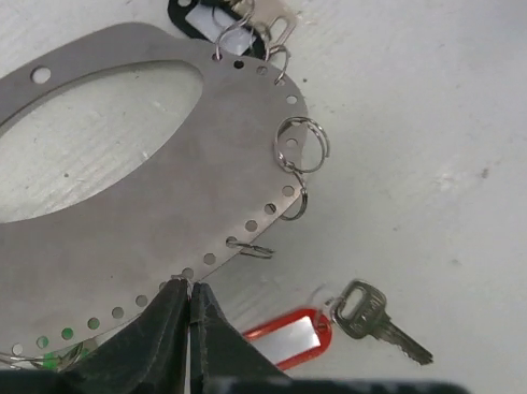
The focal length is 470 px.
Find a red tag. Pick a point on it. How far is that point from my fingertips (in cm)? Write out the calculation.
Where the fingertips would meet: at (190, 290), depth ≈ 14.9 cm
Red tag: at (293, 338), depth ≈ 20.6 cm
Forward = object depth - fingertip depth = 20.6 - 14.9 = 5.7 cm
Right of the fingertips ≈ 4.4 cm
Down from the fingertips ≈ 2.8 cm
Distance = sqrt(forward^2 + right^2 + down^2) = sqrt(5.7^2 + 4.4^2 + 2.8^2) = 7.7 cm
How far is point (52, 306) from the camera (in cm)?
18.0
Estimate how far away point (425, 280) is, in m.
0.212
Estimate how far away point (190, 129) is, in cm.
19.1
